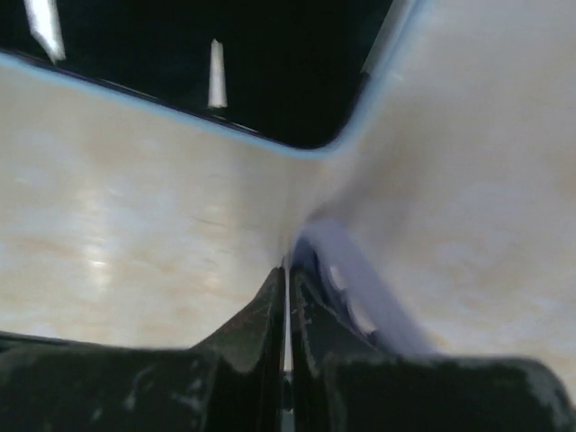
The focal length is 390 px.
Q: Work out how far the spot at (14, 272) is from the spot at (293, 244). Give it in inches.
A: 4.6 in
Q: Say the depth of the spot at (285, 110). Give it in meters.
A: 0.100 m
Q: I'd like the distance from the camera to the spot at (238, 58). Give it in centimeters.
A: 9.2 cm
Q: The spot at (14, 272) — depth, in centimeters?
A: 16.2 cm
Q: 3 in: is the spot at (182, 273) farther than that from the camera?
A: yes
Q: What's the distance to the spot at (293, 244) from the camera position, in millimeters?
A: 145 mm
